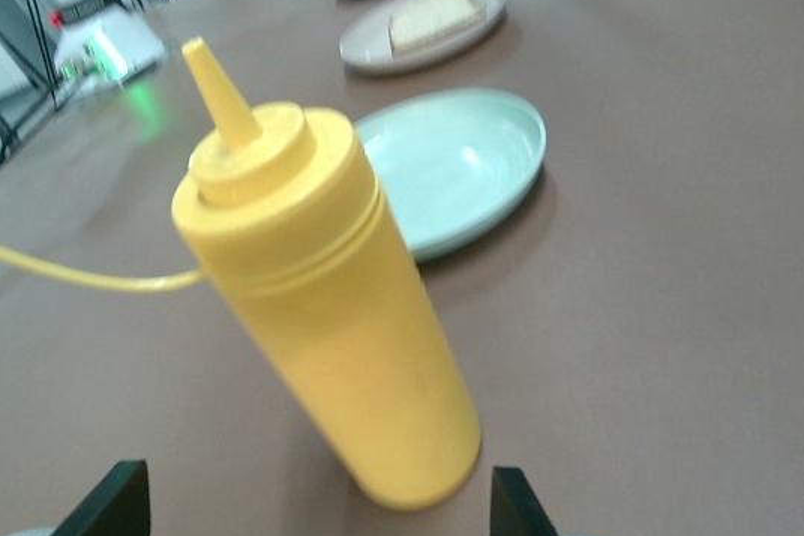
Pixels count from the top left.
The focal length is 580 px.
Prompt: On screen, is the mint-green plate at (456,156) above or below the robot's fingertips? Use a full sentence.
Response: In the picture, the mint-green plate at (456,156) is above the robot's fingertips.

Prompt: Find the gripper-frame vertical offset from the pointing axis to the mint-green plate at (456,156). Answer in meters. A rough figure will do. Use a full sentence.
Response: The up/down move of the end effector in its own frame that lines it up with the mint-green plate at (456,156) is 0.11 meters up.

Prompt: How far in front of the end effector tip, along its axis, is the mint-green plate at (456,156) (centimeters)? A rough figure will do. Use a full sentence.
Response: The along-axis distance from the fingertips to the mint-green plate at (456,156) works out to 29 centimeters.

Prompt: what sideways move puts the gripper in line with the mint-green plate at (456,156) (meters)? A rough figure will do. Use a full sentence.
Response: Compared with the fingertips, the mint-green plate at (456,156) sits off to the side by 0.09 meters right.

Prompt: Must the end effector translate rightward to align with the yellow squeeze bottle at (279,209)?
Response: no

